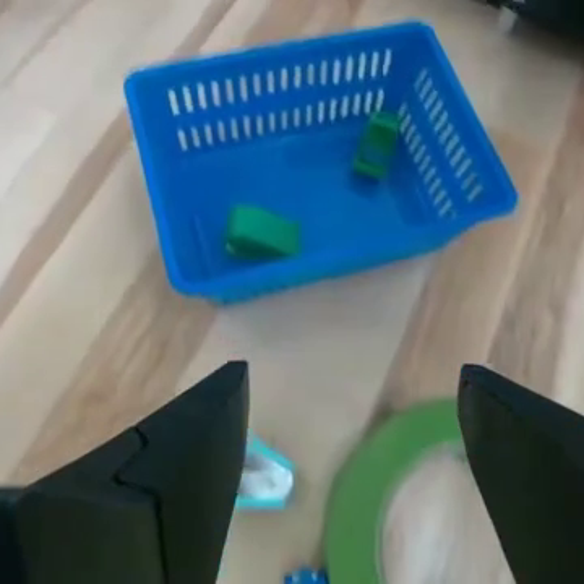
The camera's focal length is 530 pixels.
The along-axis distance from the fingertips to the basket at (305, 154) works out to 207 mm.
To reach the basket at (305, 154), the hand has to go left.
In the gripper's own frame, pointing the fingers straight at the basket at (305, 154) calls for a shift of 13 mm to the left and 26 mm up.
